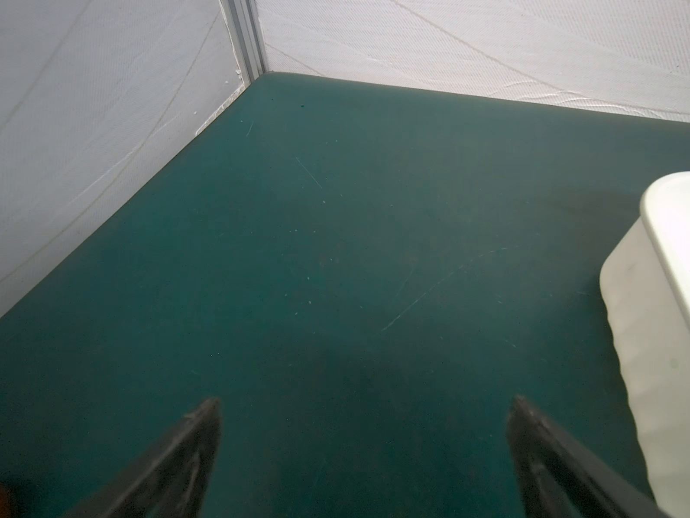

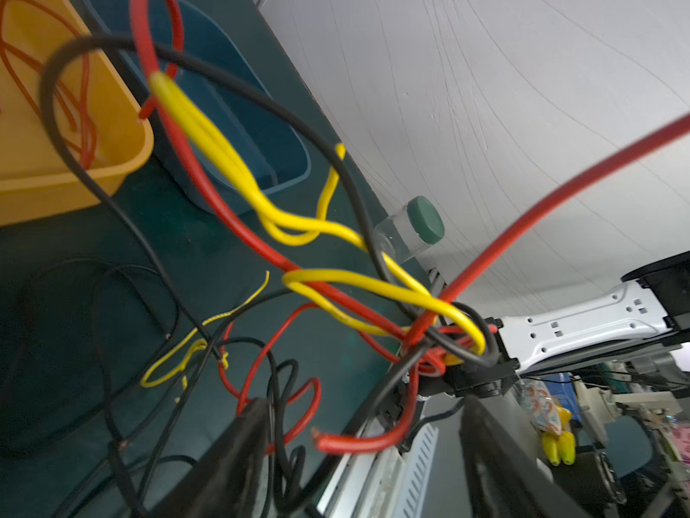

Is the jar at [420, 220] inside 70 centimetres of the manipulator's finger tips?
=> Yes
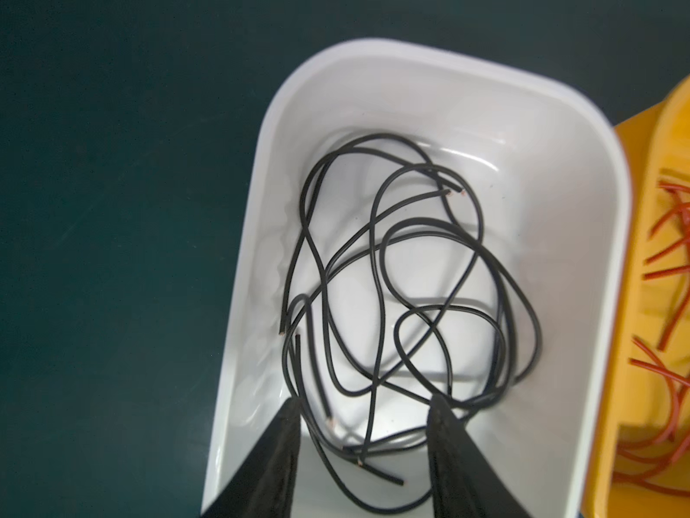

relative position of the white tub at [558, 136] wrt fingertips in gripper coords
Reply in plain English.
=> 9.6 centimetres to the right, 7.2 centimetres up and 8.4 centimetres forward to get there.
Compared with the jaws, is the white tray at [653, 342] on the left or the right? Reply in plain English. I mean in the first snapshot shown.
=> Right, as far as I can tell.
